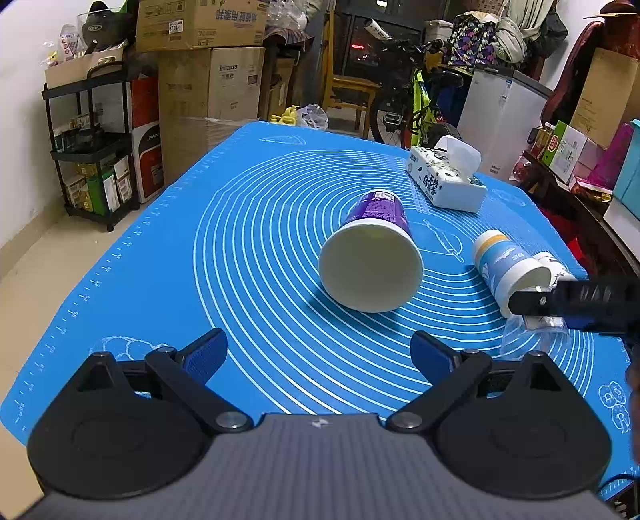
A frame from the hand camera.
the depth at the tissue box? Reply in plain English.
Close to 15.6 inches.
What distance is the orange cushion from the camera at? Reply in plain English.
I don't see an orange cushion.
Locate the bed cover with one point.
I can't spot any bed cover.
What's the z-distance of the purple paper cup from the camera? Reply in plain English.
8.6 inches or so.
